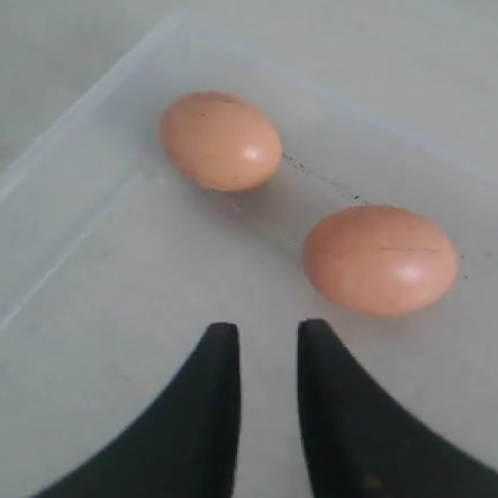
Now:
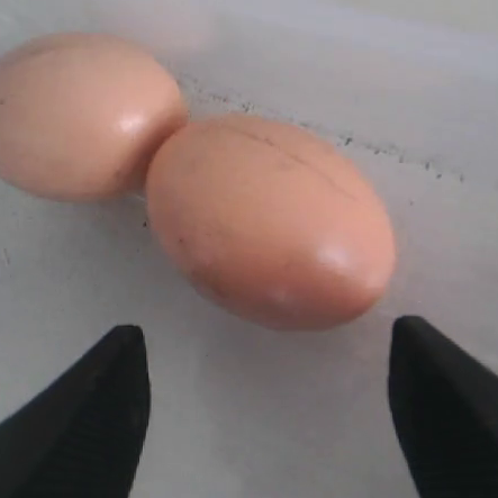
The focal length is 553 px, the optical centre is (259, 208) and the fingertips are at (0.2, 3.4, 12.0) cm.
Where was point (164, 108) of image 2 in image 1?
[276, 159]
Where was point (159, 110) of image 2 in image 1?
[274, 160]
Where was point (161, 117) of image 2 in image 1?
[274, 164]
